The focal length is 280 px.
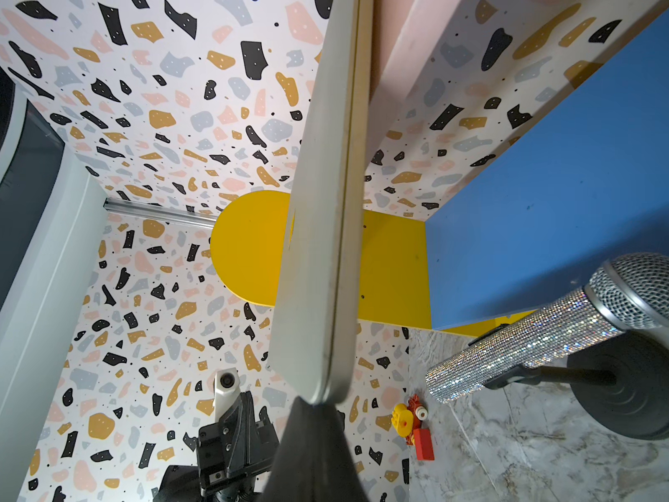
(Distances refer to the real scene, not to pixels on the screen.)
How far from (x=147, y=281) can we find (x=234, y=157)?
47.0 centimetres

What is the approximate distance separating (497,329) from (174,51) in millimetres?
538

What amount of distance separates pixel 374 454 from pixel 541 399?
0.518 meters

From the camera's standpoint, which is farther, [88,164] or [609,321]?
[88,164]

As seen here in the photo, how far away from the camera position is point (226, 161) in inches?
23.87

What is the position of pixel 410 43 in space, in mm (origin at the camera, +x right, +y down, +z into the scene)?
(23, -59, 88)

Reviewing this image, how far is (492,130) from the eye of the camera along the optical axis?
19.08 inches

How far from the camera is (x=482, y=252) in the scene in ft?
1.364

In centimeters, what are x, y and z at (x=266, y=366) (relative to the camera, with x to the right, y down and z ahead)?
(-19.9, 31.1, 80.4)

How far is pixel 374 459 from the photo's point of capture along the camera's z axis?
2.623ft

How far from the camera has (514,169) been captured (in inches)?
15.01

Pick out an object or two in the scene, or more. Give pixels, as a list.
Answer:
- laptop (323, 261)

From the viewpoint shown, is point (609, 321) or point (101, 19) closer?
point (609, 321)

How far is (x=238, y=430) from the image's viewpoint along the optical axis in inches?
12.85

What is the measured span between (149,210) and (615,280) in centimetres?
96.7

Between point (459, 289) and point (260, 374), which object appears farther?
point (260, 374)

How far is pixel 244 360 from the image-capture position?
79.5cm

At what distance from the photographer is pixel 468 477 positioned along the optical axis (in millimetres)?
567
